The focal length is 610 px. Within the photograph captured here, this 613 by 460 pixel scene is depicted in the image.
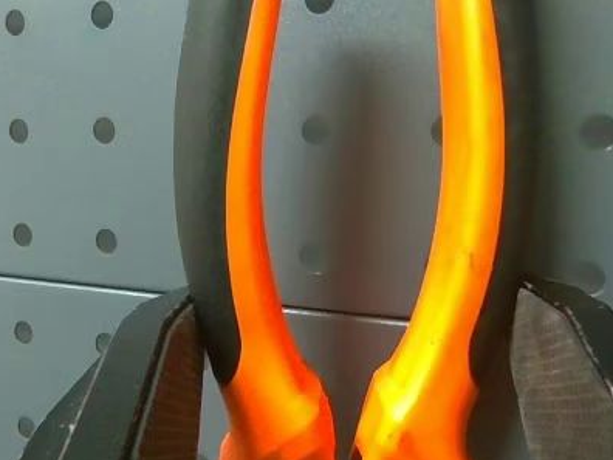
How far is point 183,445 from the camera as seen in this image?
8.2cm

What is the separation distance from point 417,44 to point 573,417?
0.225 feet

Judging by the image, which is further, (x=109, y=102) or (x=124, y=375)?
(x=109, y=102)

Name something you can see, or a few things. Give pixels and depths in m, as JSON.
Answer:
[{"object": "pliers", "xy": [468, 154], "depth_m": 0.084}]

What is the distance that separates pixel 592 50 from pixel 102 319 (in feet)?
0.370

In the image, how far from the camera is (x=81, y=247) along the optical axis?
139 millimetres

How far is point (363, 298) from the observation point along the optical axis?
0.390 feet

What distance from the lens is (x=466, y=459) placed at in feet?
0.305

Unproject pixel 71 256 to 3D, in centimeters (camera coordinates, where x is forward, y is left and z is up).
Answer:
(14.0, 5.4, -0.6)

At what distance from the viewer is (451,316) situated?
0.287 ft

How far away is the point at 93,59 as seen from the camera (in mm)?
133

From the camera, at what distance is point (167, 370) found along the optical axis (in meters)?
0.077

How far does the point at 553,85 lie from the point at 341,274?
0.167 feet

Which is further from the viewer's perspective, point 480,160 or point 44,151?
point 44,151

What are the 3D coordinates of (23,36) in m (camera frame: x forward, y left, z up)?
(0.139, 0.064, 0.044)

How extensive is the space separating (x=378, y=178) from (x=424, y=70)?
0.84 inches

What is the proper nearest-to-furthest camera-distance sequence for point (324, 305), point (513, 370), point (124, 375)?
1. point (124, 375)
2. point (513, 370)
3. point (324, 305)

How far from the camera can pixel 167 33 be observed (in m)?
0.127
